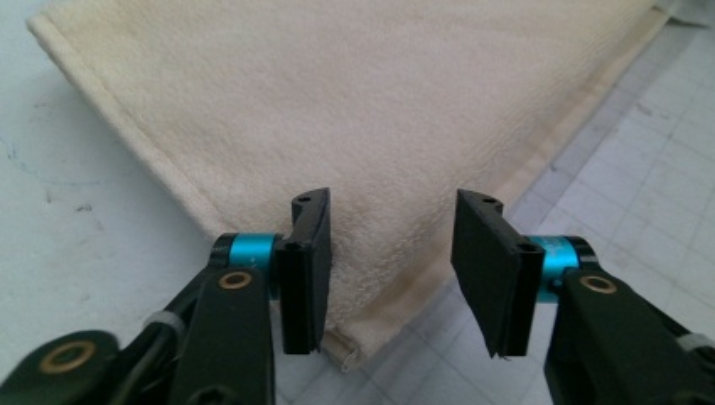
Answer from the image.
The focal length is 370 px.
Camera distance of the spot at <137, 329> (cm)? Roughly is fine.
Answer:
about 10 cm
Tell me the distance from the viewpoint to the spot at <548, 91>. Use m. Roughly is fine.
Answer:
about 0.16 m
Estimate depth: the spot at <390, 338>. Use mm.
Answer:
about 100 mm
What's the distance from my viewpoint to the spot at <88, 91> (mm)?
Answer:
about 119 mm
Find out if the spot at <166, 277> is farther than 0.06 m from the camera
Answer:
yes
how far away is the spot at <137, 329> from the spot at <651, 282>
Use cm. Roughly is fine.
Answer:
about 16 cm
